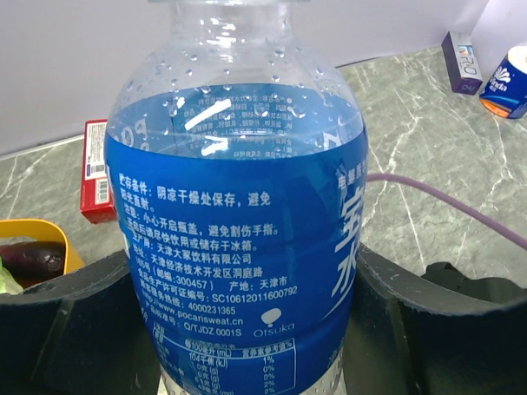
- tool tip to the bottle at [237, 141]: 8.9cm.
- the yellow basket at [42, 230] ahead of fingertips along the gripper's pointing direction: 13.5cm.
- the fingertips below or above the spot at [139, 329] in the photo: Above.
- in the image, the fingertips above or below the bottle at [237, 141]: Below.
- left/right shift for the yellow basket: Left: 27.1cm.
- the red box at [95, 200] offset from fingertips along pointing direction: 22.4cm.
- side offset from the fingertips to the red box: Left: 25.7cm.
